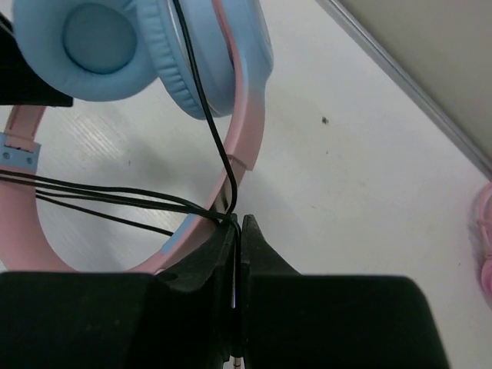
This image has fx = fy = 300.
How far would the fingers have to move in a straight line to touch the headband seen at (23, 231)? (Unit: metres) 0.152 metres
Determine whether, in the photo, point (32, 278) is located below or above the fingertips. below
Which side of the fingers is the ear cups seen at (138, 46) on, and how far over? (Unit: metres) left 0.061 metres
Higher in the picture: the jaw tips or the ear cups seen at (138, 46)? the ear cups seen at (138, 46)
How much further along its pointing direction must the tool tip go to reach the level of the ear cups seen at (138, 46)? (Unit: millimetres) 90 millimetres
